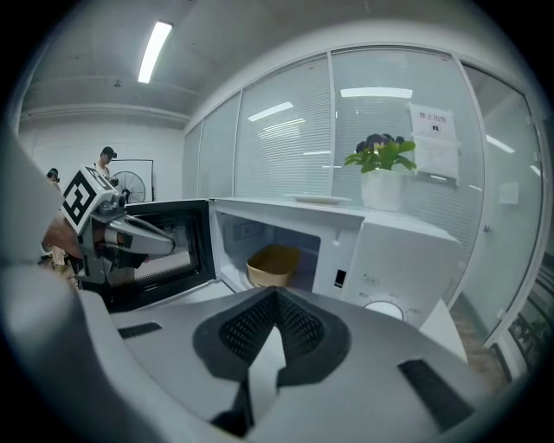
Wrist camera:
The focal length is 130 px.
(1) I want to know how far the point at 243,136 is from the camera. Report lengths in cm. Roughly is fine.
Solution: Estimated at 128 cm.
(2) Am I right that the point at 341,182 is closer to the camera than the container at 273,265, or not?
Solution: No
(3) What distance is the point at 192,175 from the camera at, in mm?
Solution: Its depth is about 2148 mm.
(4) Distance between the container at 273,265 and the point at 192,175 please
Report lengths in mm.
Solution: Straight line: 2617 mm.
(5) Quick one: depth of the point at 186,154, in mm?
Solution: Close to 2313 mm.
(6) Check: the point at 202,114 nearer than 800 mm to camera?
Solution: No
